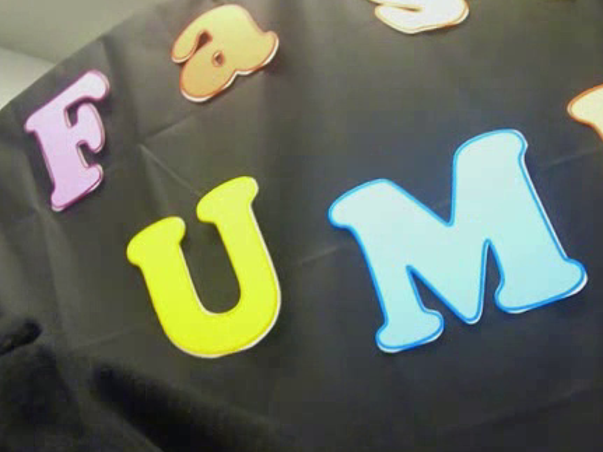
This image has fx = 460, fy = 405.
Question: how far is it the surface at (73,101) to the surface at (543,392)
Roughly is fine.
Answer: ~1.17 m

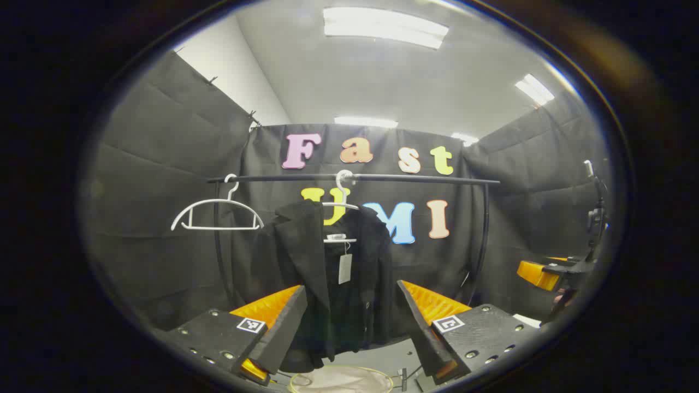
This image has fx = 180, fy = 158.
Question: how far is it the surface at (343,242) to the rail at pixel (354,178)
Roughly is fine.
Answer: ~0.19 m

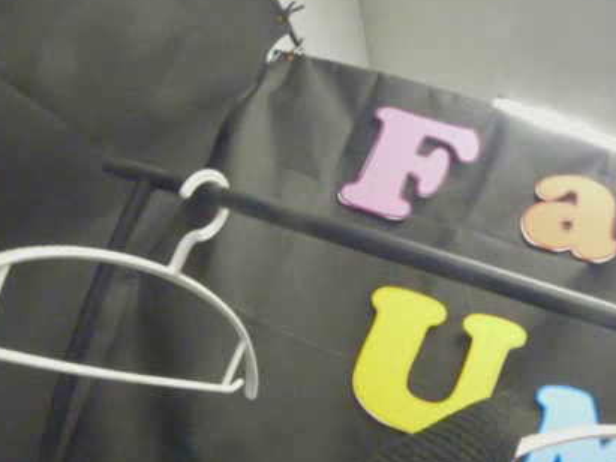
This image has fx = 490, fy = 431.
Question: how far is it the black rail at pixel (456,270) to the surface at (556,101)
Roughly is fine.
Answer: ~3.18 m

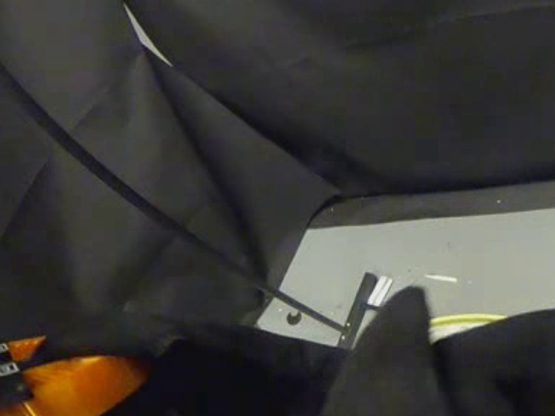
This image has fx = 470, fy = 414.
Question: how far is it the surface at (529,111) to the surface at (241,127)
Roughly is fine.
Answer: ~0.74 m

